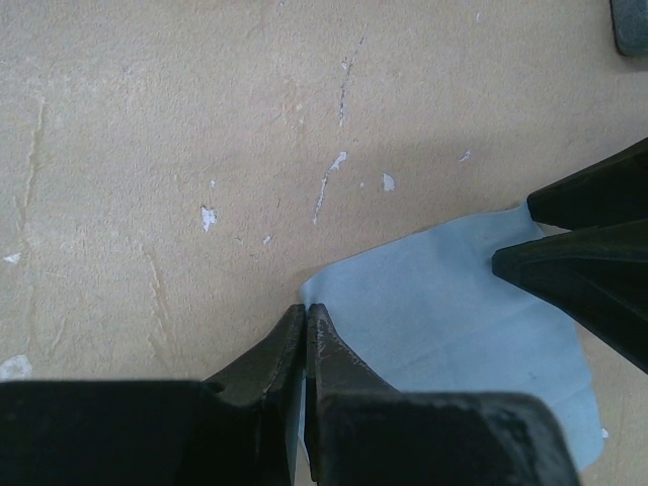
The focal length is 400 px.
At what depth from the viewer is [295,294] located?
6.01 inches

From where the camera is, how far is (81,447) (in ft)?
0.10

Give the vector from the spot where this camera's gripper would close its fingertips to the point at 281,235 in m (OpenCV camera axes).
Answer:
(-0.010, -0.029, 0.002)

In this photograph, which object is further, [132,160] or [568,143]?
[568,143]

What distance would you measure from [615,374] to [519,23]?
171 millimetres

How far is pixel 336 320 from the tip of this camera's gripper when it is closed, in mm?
15

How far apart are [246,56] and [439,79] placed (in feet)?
0.26

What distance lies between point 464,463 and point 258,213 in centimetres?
12.7

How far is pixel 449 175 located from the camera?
165mm

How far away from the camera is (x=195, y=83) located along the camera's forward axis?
14.1 cm

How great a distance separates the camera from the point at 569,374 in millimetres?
185

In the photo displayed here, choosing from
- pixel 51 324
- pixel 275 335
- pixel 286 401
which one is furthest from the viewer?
pixel 51 324

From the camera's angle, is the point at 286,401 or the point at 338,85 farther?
the point at 338,85

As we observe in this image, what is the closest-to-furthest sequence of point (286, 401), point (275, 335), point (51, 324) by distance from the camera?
point (286, 401), point (275, 335), point (51, 324)

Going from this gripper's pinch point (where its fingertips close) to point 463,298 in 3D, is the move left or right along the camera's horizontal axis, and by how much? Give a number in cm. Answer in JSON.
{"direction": "right", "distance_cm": 6.6}

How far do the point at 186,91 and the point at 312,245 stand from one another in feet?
0.24

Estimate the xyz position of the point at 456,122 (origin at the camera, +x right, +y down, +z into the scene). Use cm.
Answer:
(5.3, -5.2, 16.5)

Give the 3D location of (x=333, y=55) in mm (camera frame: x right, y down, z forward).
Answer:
(2, -74, 152)

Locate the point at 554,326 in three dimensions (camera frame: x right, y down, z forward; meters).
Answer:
(0.105, 0.037, 0.181)

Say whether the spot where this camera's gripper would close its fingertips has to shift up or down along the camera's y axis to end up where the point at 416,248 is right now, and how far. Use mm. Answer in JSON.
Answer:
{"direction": "up", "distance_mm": 24}

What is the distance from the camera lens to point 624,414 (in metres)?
0.19

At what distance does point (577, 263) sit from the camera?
12.6 cm

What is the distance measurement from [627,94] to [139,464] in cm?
23.7

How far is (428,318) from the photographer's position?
166 millimetres

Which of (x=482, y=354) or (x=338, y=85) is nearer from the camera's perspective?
(x=338, y=85)

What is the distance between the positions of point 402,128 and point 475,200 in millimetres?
45

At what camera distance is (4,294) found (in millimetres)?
130
